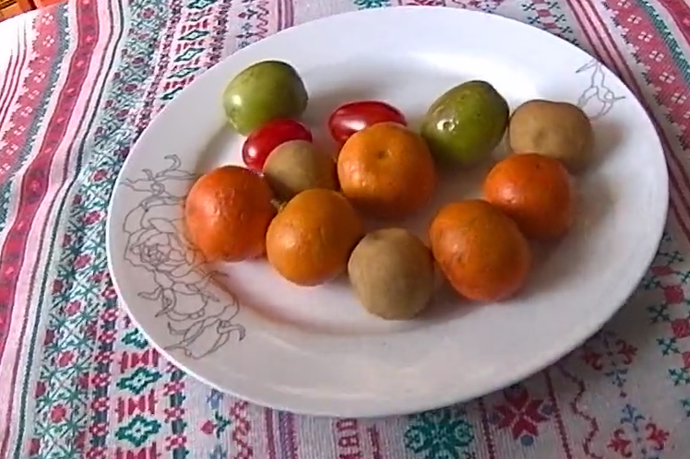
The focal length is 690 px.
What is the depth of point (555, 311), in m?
0.203
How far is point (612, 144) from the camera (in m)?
0.243
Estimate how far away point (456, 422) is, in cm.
19.6
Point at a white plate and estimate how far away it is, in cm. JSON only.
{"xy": [277, 344], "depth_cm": 20.5}
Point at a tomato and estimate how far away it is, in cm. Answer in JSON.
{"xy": [354, 115], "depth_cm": 24.6}
